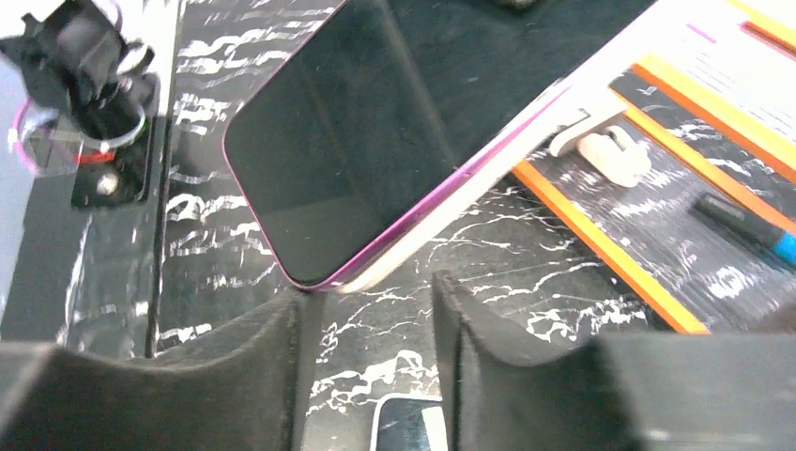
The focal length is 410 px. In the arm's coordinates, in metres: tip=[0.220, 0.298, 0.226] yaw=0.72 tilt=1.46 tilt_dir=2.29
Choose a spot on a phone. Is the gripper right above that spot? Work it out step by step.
Phone: pixel (407, 417)
Where the gripper would land: (377, 277)
Gap right in the image: about 0.023 m
Gap up in the image: about -0.016 m
Image right, in the arm's axes = (cos(yaw), sin(yaw)) = (cos(0.72), sin(0.72)) = (0.752, 0.659)
Image up, in the arm's axes = (-sin(yaw), cos(yaw)) = (-0.659, 0.752)
Move = gap right * image right + gap up * image up = 0.023 * (0.752, 0.659) + (-0.016) * (-0.659, 0.752) = (0.028, 0.003) m
Goal = tip + move = (0.220, 0.298) + (0.028, 0.003) = (0.248, 0.301) m
Length of the move = sqrt(0.028^2 + 0.003^2) = 0.028 m
Lined up (within 0.02 m)? 0.028 >= 0.02, so no
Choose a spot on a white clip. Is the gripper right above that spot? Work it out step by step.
White clip: pixel (612, 150)
Where the gripper would land: (377, 277)
Gap right in the image: about 0.234 m
Gap up in the image: about 0.226 m
Image right, in the arm's axes = (cos(yaw), sin(yaw)) = (cos(0.72), sin(0.72)) = (0.752, 0.659)
Image up, in the arm's axes = (-sin(yaw), cos(yaw)) = (-0.659, 0.752)
Move = gap right * image right + gap up * image up = 0.234 * (0.752, 0.659) + 0.226 * (-0.659, 0.752) = (0.027, 0.324) m
Goal = tip + move = (0.220, 0.298) + (0.027, 0.324) = (0.247, 0.622) m
Length of the move = sqrt(0.027^2 + 0.324^2) = 0.325 m
Lined up (within 0.02 m)? 0.325 >= 0.02, so no
